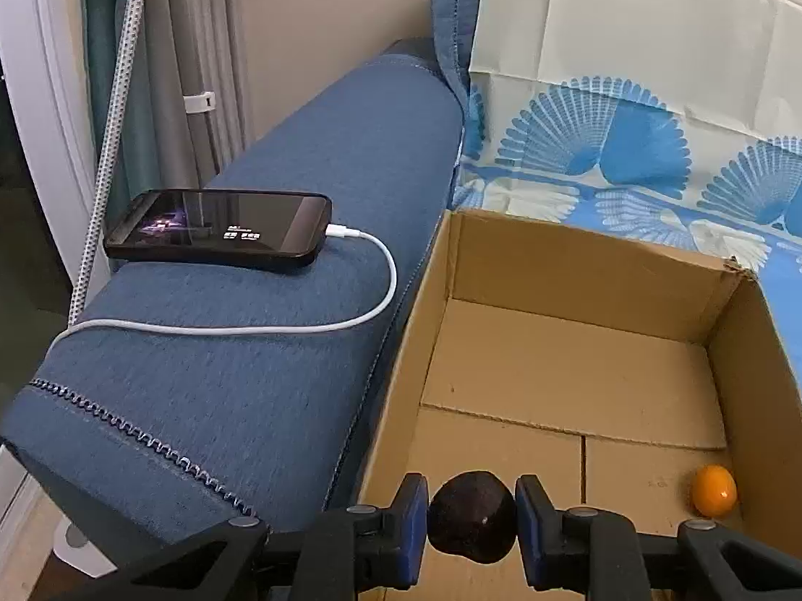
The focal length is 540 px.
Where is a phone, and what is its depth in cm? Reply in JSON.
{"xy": [229, 227], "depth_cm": 33.2}
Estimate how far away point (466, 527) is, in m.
0.132
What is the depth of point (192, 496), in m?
0.232
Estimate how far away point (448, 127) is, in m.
0.620
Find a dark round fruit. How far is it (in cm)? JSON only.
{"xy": [471, 511], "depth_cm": 13.3}
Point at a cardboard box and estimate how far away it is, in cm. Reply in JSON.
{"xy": [595, 365], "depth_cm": 48.4}
